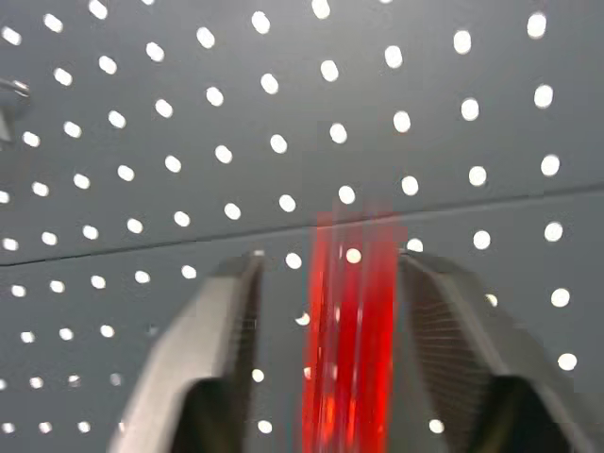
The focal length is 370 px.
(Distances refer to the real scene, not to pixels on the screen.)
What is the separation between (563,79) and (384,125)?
60 mm

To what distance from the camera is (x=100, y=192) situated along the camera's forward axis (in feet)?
0.514

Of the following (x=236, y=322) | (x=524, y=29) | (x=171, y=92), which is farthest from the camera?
(x=171, y=92)

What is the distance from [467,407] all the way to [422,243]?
78mm

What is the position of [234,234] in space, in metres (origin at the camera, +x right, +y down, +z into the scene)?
(-0.027, 0.002, 0.150)

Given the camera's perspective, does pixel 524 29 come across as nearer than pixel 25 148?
Yes

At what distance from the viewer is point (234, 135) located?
0.145 meters

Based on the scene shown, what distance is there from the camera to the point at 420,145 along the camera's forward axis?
13.4 cm

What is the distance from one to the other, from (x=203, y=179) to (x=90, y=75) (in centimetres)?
6.4

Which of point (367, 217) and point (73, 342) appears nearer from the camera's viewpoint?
point (367, 217)

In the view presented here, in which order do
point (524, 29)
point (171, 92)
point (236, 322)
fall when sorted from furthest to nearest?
point (171, 92) > point (524, 29) > point (236, 322)

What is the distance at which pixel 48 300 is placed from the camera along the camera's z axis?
166 mm

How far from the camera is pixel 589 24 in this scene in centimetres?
11.9

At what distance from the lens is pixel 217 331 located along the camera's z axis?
66 mm

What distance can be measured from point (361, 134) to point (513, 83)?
54 millimetres

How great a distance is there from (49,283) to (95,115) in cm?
7.8

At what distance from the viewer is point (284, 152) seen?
0.469ft

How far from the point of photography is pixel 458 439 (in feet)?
0.224

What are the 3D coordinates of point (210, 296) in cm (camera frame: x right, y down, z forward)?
(-1.8, 1.3, 7.3)

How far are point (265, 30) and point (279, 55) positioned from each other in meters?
0.010

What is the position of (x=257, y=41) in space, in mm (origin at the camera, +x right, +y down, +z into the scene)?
(-17, -71, 139)

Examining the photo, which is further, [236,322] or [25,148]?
[25,148]

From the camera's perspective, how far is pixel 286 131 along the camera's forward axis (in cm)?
14.2
